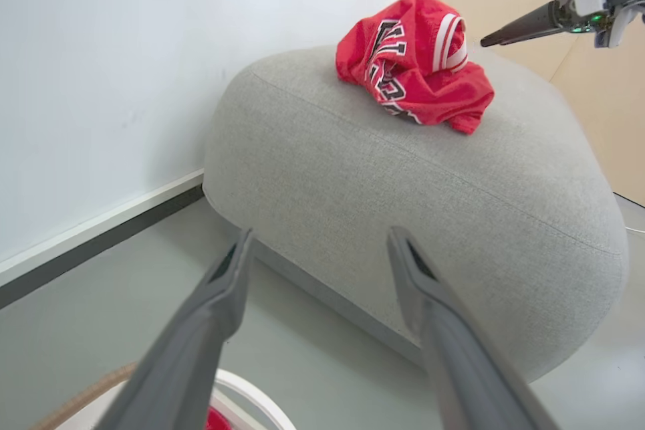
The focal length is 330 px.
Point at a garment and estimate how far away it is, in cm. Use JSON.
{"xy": [403, 47], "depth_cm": 34.5}
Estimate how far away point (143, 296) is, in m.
0.50
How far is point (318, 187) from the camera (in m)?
0.41
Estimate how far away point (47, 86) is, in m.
0.35
